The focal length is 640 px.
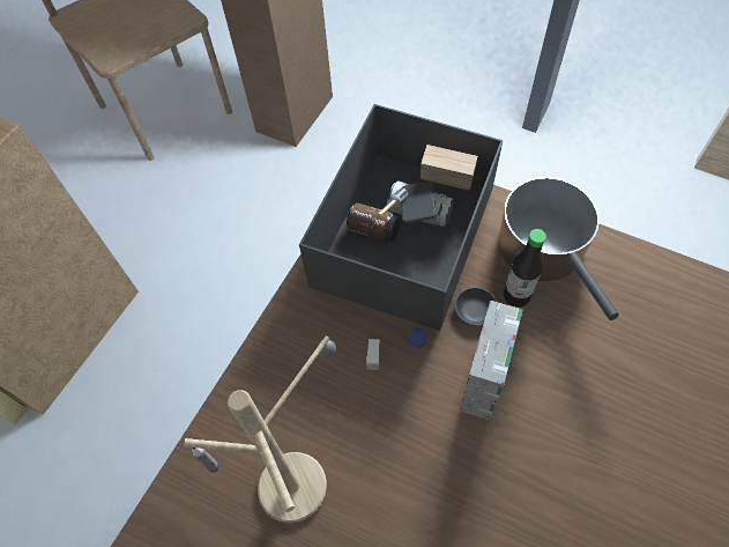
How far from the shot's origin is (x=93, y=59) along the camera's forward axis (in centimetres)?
229.3

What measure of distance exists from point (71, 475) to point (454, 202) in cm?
145.8

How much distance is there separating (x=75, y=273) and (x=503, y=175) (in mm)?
1584

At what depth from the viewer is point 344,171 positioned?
53.97 inches

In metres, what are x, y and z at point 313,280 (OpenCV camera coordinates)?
(-0.106, 0.014, 1.360)

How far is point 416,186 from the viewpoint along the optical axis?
4.622 feet

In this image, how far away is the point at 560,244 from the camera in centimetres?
142.5

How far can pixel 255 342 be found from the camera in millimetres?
1338

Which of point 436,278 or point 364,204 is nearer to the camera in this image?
point 436,278

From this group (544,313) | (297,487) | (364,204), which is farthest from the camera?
(364,204)

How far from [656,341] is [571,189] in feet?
1.222

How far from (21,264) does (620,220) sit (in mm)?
2027

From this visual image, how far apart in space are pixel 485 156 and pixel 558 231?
24.0 centimetres

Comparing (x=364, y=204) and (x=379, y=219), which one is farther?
(x=364, y=204)

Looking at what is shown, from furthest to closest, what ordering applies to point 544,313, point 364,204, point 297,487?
point 364,204 > point 544,313 > point 297,487

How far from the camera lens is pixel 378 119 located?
4.810 ft

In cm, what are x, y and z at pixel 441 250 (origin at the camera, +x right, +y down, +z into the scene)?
(17.4, -5.2, 143.0)

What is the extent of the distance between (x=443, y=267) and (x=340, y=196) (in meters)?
0.274

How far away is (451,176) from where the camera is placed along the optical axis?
137.4 centimetres

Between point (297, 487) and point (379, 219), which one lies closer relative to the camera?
point (297, 487)

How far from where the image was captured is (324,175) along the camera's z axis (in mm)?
2589

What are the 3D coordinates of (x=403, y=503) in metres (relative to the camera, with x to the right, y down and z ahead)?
(0.072, 0.418, 1.164)

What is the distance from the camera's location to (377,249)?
1438 millimetres
